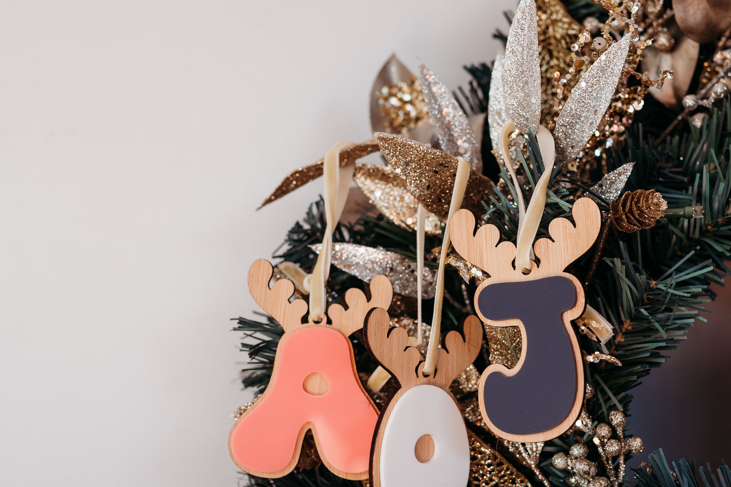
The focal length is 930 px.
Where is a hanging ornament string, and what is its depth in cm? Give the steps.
Position in the image: (442, 259)
Endpoints: (425, 375), (462, 158)
Apparent span = sqrt((462 - 425)^2 + (375 - 158)^2) = 220 px
True span: about 10.1 cm
Depth = focal length * true span / apparent span = 930 * 10.1 / 220 = 42.7 cm
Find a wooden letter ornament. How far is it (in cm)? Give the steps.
Position in the image: (538, 321)
Endpoints: (533, 441), (550, 224)
Apparent span = sqrt((550 - 533)^2 + (441 - 224)^2) = 218 px
True span: about 8.8 cm
Depth = focal length * true span / apparent span = 930 * 8.8 / 218 = 37.5 cm
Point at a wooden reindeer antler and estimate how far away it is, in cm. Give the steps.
Position in the image: (412, 356)
Endpoints: (367, 345), (475, 357)
Apparent span = sqrt((475 - 367)^2 + (357 - 345)^2) = 109 px
True span: about 4.7 cm
Depth = focal length * true span / apparent span = 930 * 4.7 / 109 = 40.1 cm
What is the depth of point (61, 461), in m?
0.563
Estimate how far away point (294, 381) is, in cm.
40.8
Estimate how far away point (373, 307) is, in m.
0.418
